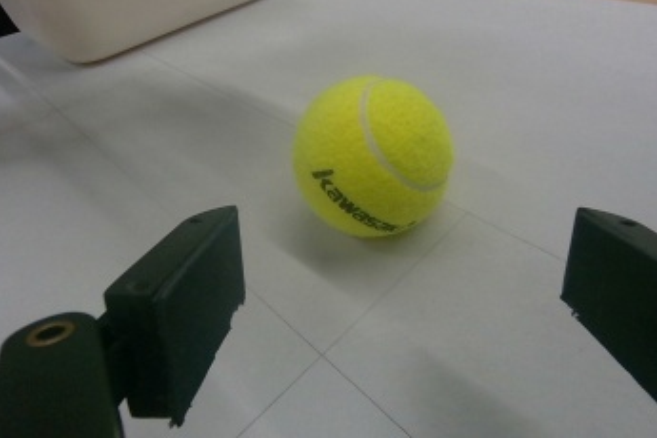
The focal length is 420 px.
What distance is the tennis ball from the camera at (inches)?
~6 inches
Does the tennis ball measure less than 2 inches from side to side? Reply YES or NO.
NO
